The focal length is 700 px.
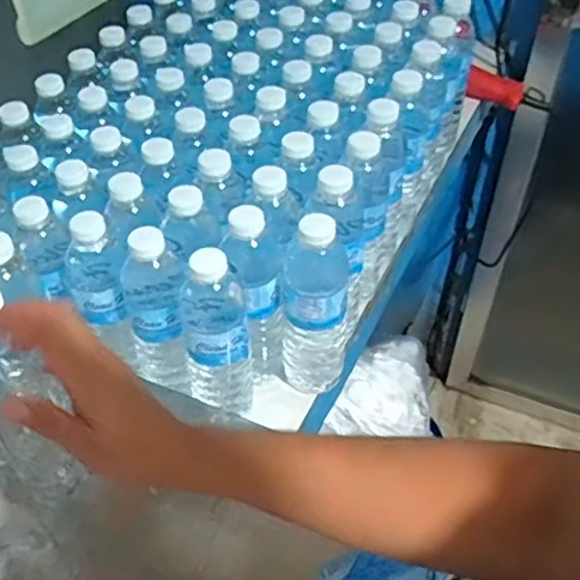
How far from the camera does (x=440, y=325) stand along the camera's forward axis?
1698 mm

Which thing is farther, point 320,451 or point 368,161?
point 368,161

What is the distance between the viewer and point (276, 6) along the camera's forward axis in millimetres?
980

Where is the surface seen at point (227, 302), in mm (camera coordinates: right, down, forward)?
(-58, 12, 636)

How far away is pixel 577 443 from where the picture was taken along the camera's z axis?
1783 mm

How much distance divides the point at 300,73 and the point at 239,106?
76mm

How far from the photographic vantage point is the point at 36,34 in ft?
2.61

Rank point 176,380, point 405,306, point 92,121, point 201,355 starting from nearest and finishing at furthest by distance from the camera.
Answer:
point 201,355 < point 176,380 < point 92,121 < point 405,306

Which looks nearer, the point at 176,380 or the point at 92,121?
the point at 176,380

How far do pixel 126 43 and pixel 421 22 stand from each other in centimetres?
36.6

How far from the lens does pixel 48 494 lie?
0.59 meters

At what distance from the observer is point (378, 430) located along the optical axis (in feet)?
3.37

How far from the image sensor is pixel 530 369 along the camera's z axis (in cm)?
193.7

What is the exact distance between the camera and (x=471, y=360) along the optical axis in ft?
5.56

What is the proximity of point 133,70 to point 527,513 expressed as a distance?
0.65 metres

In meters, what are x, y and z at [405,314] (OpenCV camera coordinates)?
(0.274, 0.061, 1.723)

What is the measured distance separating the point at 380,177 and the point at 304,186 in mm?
79

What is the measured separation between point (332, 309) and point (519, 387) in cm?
121.3

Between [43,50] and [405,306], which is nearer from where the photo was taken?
[43,50]

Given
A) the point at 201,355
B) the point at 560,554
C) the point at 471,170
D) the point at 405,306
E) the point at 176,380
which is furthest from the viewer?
the point at 405,306

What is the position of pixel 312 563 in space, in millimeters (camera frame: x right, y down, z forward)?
(18, 230, 579)

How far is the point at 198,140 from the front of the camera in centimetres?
74.1

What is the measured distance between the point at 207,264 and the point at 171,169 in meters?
0.17
